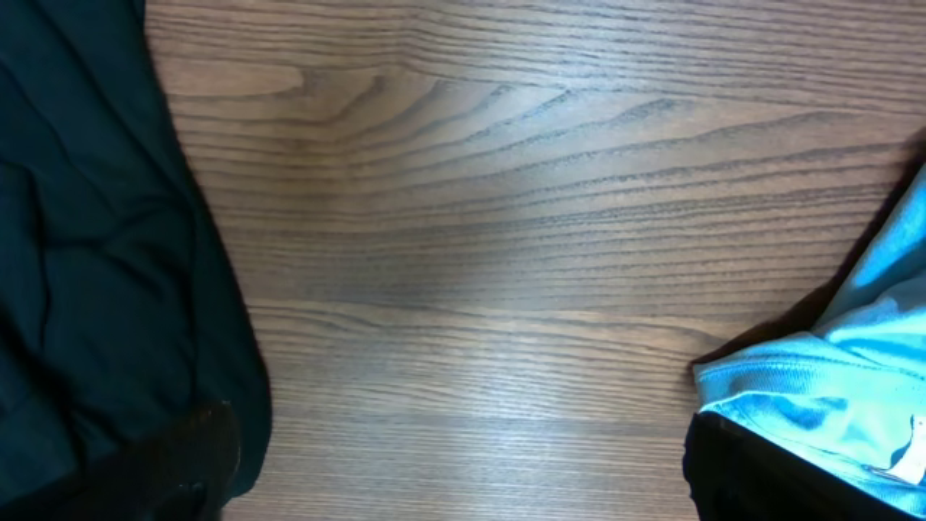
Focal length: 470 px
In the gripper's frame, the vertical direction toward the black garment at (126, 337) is down.
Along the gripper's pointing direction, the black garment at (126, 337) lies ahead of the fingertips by 14 cm.
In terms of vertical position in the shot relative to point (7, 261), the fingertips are further down.
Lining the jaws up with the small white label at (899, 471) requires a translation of 26 cm right and 16 cm down.
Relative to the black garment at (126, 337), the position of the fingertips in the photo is lower.
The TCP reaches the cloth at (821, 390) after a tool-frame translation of 20 cm right, 10 cm down and 13 cm forward.
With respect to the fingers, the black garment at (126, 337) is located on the left.
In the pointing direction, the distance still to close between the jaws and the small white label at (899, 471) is 12 cm.
